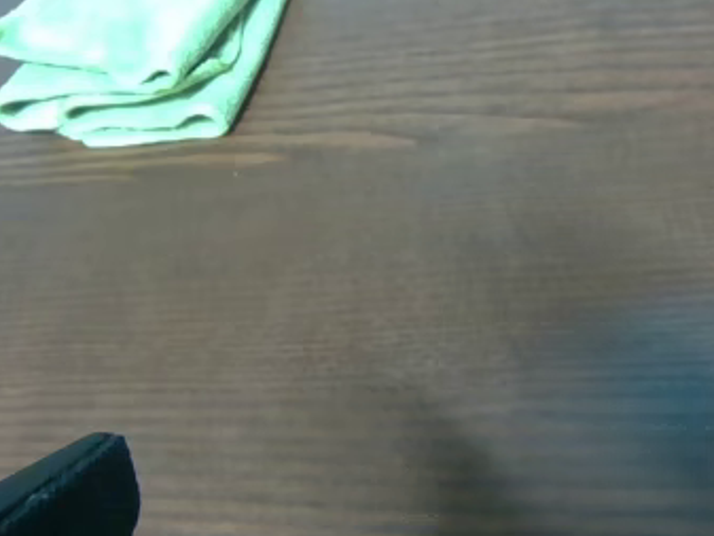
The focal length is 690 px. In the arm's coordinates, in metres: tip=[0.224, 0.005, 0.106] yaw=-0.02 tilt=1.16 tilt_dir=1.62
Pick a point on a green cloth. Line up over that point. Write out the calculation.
Green cloth: at (138, 39)
Spot straight below the gripper: below the picture
Error right in the picture ≈ -0.173 m
Error up in the picture ≈ 0.269 m
Picture right, in the arm's axes = (cos(yaw), sin(yaw)) = (cos(-0.02), sin(-0.02)) = (1.000, -0.020)
Picture up, in the arm's axes = (-sin(yaw), cos(yaw)) = (0.020, 1.000)
Move = error right × picture right + error up × picture up = -0.173 × (1.000, -0.020) + 0.269 × (0.020, 1.000) = (-0.168, 0.272) m
Target = tip + move = (0.224, 0.005) + (-0.168, 0.272) = (0.056, 0.277) m
Length of the move = √((-0.168)² + 0.272²) = 0.320 m
Lined up before moving (within 0.02 m)? 0.320 ≥ 0.02, so no
